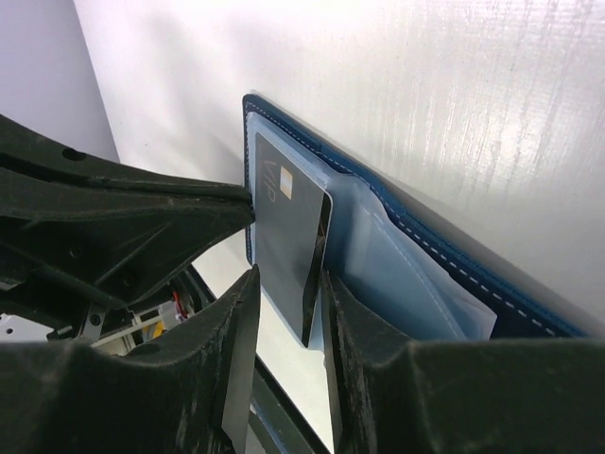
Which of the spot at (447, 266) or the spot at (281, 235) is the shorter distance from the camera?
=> The spot at (447, 266).
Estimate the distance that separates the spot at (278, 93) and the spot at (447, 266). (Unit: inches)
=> ~3.8 inches.
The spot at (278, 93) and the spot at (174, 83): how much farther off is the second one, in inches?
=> ~4.2 inches.
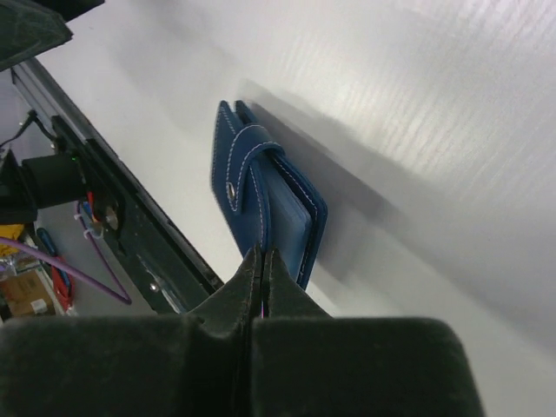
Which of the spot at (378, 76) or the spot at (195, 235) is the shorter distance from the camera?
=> The spot at (378, 76).
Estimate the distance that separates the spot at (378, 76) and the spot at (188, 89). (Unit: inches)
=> ~5.9 inches.
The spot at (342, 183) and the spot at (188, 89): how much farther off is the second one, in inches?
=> ~2.7 inches.
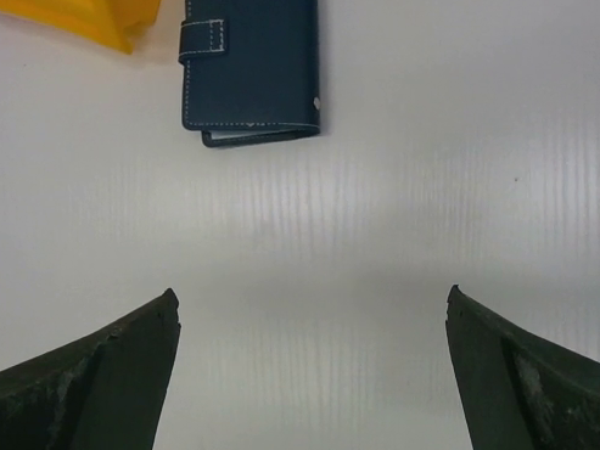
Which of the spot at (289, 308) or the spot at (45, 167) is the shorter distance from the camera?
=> The spot at (289, 308).
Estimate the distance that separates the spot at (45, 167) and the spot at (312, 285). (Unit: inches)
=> ~8.2 inches.
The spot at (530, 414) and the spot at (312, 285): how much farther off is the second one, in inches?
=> ~7.8 inches.
